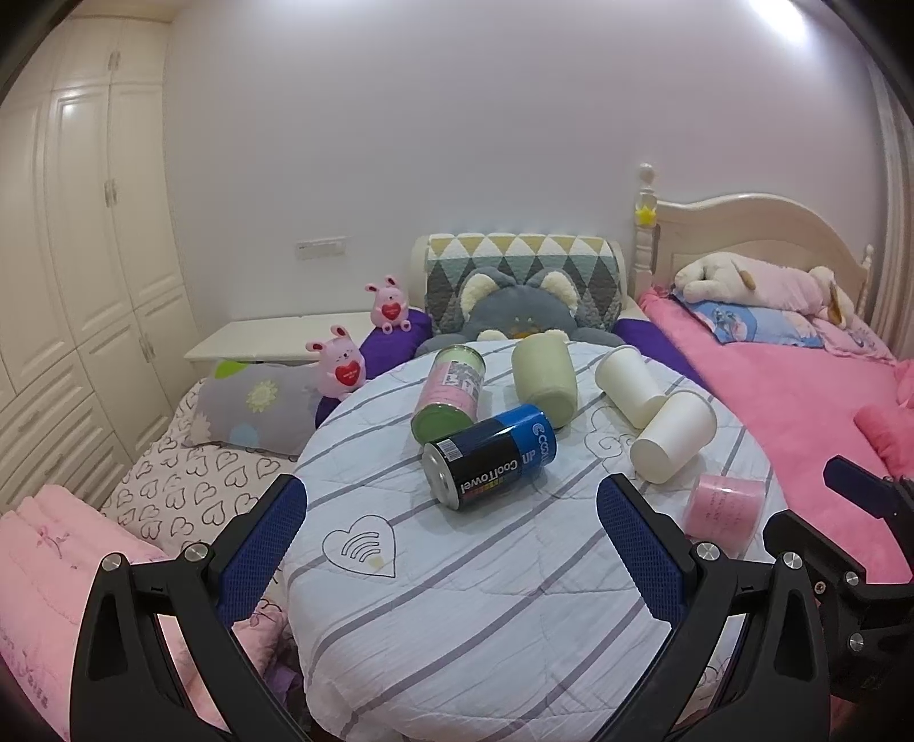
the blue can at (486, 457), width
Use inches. 2.4 in
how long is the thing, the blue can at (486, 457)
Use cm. 11.8 cm
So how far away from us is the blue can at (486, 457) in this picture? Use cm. 27.9 cm
